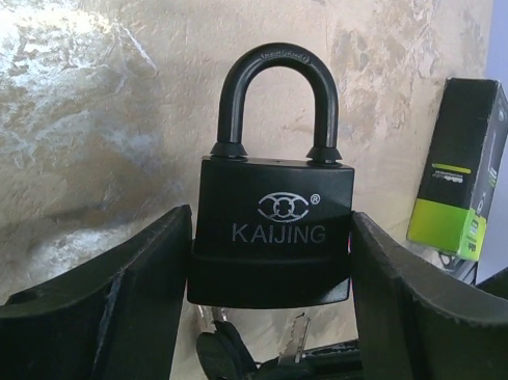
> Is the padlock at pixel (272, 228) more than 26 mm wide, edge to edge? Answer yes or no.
yes
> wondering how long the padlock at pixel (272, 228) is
roughly 91 mm
